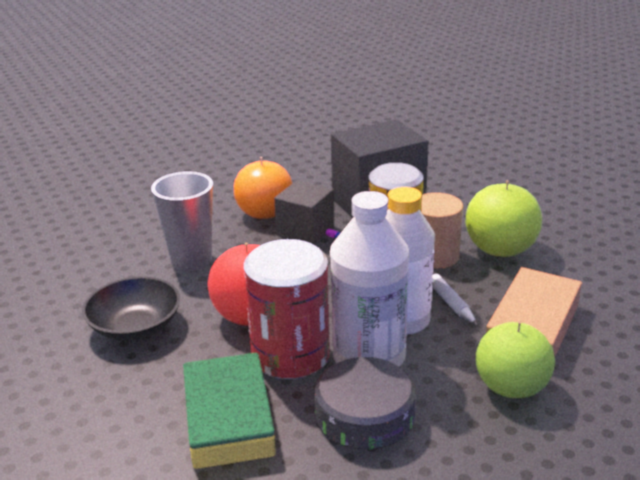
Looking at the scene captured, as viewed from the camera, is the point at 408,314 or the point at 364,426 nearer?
the point at 364,426

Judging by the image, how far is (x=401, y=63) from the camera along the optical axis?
1497 millimetres

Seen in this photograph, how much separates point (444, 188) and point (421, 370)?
0.369m

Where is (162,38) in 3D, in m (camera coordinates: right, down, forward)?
(-0.319, -0.409, 1.668)

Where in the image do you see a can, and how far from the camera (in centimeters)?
(288,308), 70.9 centimeters

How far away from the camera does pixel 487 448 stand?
2.213 feet

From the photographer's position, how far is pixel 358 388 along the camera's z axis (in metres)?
0.689

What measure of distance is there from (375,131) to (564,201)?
0.255 m

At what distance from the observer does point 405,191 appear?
766 millimetres

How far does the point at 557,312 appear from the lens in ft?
2.565

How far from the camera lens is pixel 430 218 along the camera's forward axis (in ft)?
2.879

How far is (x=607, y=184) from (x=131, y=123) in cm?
71.3

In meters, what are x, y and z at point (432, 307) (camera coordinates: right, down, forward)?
(0.116, 0.069, 0.845)

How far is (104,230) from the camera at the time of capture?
1001 millimetres

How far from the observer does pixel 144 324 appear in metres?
0.827

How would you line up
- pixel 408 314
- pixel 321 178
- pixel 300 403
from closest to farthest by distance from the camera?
pixel 300 403, pixel 408 314, pixel 321 178

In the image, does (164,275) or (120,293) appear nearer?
(120,293)

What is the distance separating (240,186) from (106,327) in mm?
251

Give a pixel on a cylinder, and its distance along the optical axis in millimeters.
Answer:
(444,226), 880 millimeters
